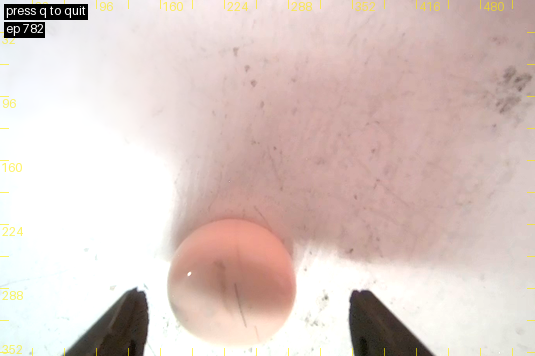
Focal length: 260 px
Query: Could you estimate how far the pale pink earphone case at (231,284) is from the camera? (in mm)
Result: The distance from the camera to the pale pink earphone case at (231,284) is 92 millimetres.
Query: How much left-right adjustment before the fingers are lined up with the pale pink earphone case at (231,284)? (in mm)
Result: Laterally, the pale pink earphone case at (231,284) lies away from the gripper tips by 9 millimetres to the left.
